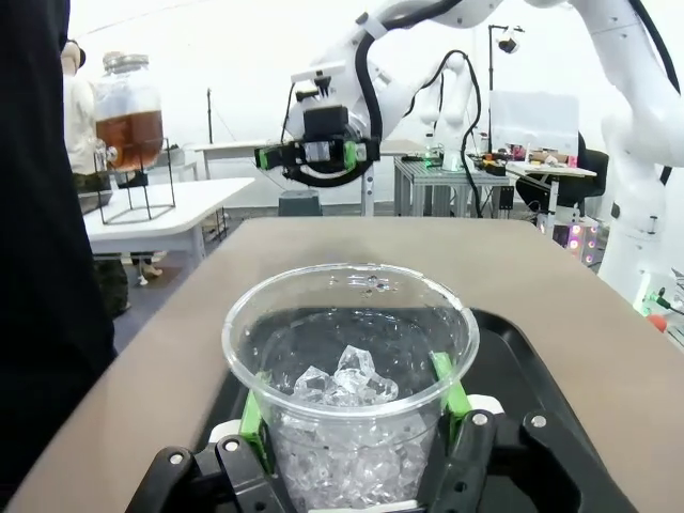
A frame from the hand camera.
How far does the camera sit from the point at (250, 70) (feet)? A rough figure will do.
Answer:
11 ft
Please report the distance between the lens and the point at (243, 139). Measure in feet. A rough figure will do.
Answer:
12 ft
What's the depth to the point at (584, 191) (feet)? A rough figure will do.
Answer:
8 ft
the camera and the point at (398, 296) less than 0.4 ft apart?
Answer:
Nope
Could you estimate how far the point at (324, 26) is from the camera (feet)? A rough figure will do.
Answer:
10 ft
